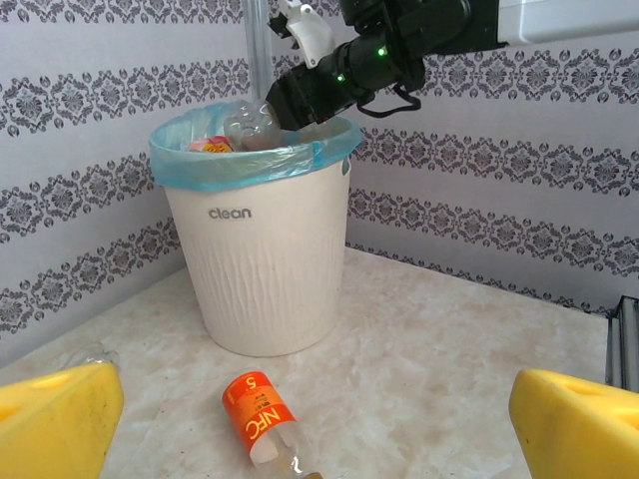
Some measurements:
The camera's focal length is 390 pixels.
Answer right or left: which side of the gripper is the orange-label bottle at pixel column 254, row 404 on in the image? Answer: Left.
From the gripper's fingertips, is the round cream-white bin at pixel column 263, row 239 farther than 8 inches away in a straight line? (yes/no) Answer: Yes.
Say whether the orange-label bottle appears up or down from the round cream-white bin at pixel column 263, row 239 in the image. Answer: Down.
